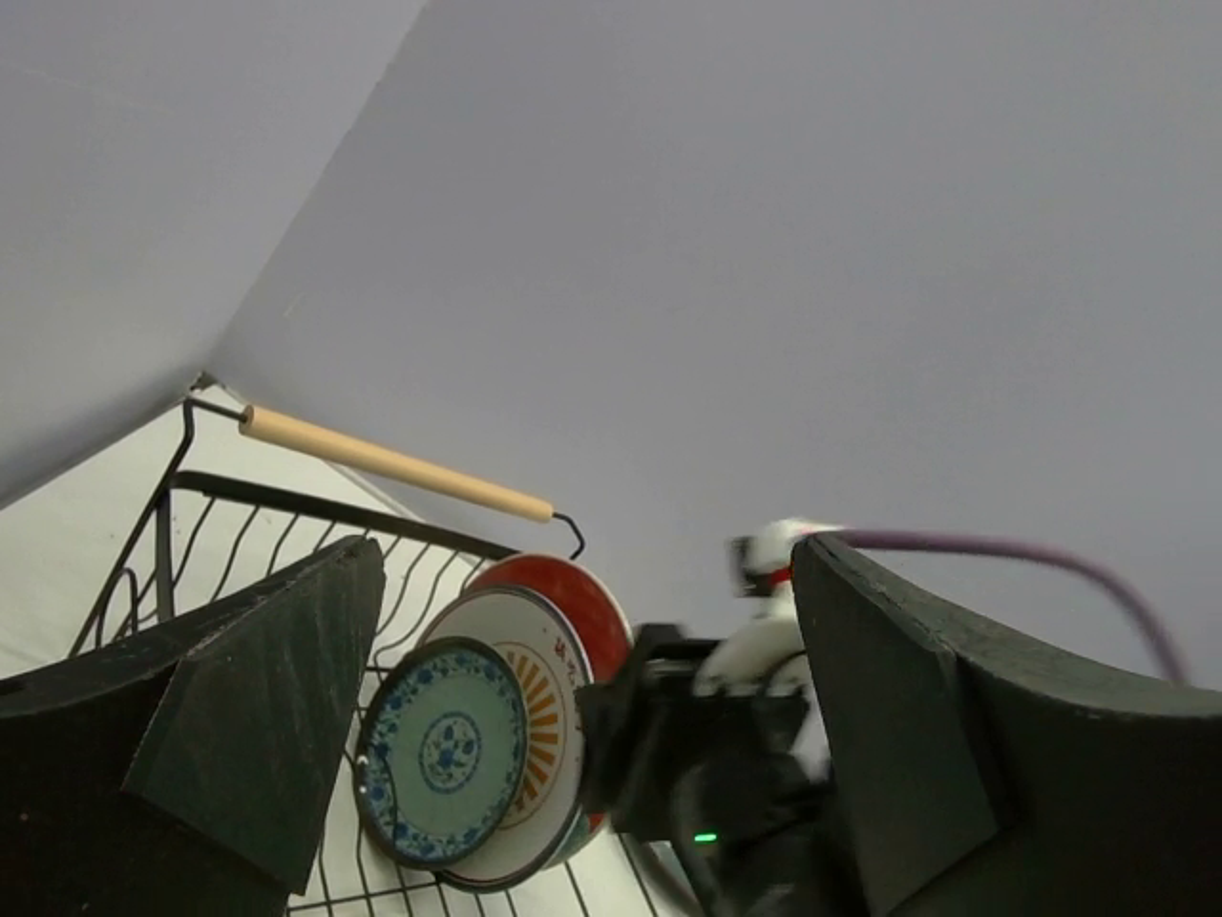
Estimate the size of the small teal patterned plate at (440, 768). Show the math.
Physical size ≈ 14.5 cm
Edges: (404, 864), (478, 643)
Apparent size = √((478 - 404)² + (864 - 643)²) = 233 px
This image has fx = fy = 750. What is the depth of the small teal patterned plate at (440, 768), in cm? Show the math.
Depth = focal length · physical size / apparent size = 750 · 14.5 / 233 = 46.7 cm
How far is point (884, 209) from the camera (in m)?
0.681
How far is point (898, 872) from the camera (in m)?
0.099
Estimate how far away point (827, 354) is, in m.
0.744
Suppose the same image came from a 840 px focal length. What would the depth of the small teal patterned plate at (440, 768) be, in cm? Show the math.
Depth = focal length · physical size / apparent size = 840 · 14.5 / 233 = 52.3 cm
